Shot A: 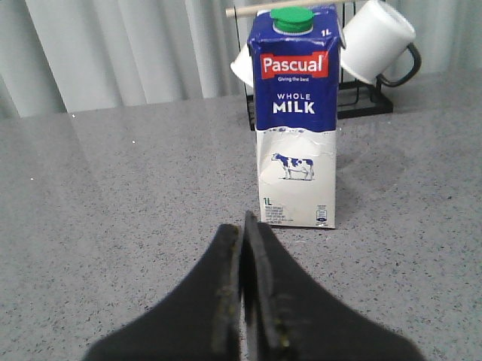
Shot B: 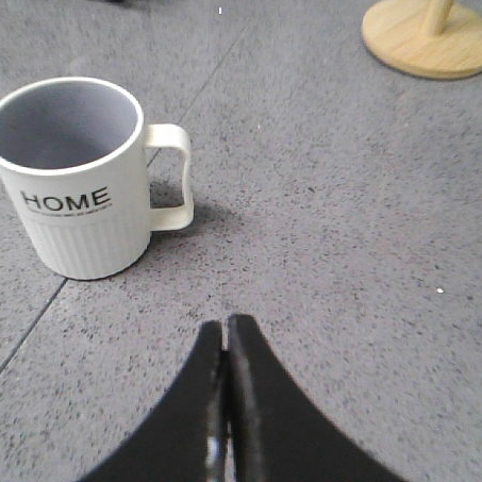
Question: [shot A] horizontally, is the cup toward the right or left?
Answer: right

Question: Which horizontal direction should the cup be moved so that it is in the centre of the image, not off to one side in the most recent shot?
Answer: right

